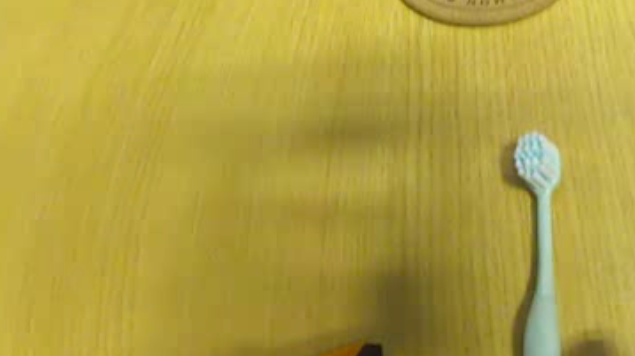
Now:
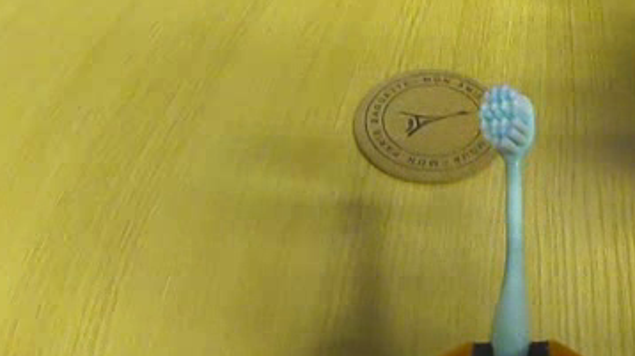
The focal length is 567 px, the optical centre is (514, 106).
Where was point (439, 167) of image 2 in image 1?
[506, 3]
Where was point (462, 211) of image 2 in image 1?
[546, 49]
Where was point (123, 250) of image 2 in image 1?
[141, 181]
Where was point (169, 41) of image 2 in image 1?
out of view
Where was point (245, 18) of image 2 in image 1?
out of view
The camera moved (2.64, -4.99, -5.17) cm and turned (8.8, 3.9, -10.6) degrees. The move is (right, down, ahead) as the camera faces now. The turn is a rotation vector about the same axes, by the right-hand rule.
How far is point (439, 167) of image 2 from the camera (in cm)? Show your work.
Match in image 1: (506, 3)
Lens distortion: too large to triangulate
Depth by eye ≈ 30.5 cm
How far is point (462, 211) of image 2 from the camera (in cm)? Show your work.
Match in image 1: (546, 49)
Lens distortion: too large to triangulate
Depth by eye ≈ 28.6 cm
